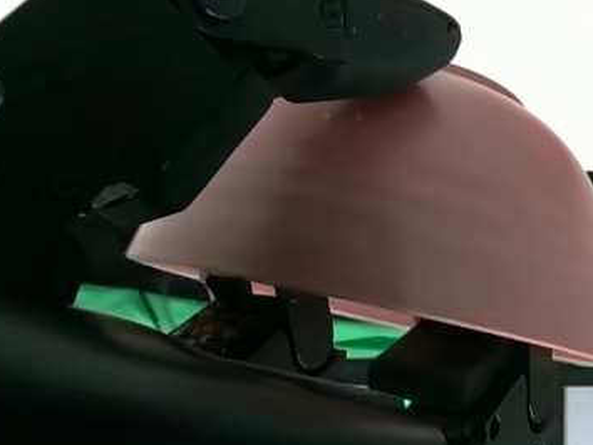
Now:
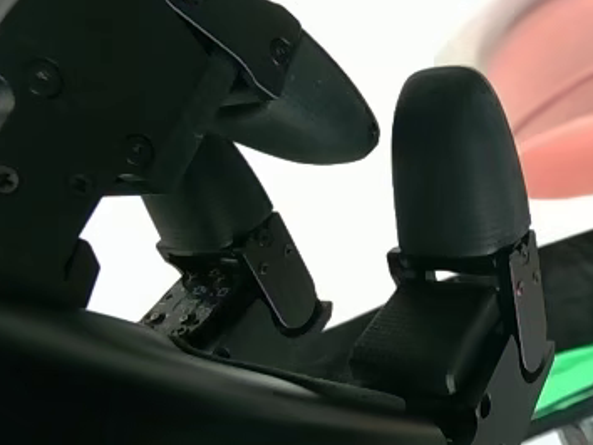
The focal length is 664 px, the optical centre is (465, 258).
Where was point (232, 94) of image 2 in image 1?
on the gripper
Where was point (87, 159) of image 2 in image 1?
on the gripper
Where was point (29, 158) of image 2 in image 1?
on the gripper
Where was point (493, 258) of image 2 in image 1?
moved
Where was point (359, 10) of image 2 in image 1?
out of view
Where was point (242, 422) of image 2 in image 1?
on the gripper
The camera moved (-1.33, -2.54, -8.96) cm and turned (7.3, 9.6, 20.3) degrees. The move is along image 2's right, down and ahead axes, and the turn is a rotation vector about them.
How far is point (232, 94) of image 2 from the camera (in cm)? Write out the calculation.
Same point in image 1: it moves with the camera, so can't triangulate
Estimated depth ≈ 9.1 cm
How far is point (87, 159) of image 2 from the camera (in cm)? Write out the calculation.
Same point in image 1: it moves with the camera, so can't triangulate
Estimated depth ≈ 6.8 cm
